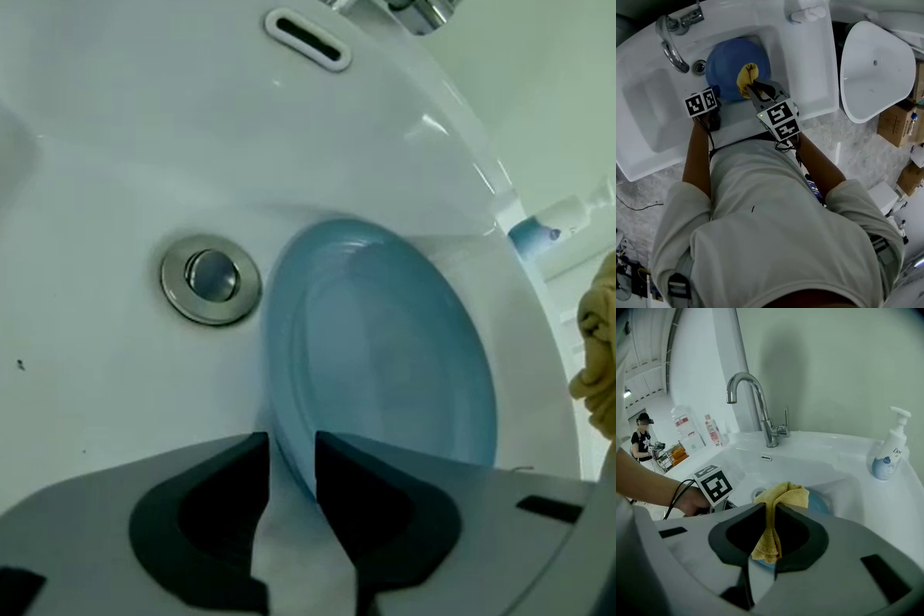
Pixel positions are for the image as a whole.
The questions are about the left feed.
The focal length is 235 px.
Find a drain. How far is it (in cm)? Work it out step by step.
Location: (209, 278)
Endpoints: (161, 280), (259, 280)
Size in the image = 259 − 161 = 98 px
Physical size ≈ 6.0 cm
Depth = focal length × physical size ÷ size in the image = 235 × 6.0 ÷ 98 = 14.4 cm
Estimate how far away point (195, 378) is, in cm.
11.4
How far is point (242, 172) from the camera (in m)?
0.145
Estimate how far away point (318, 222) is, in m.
0.183
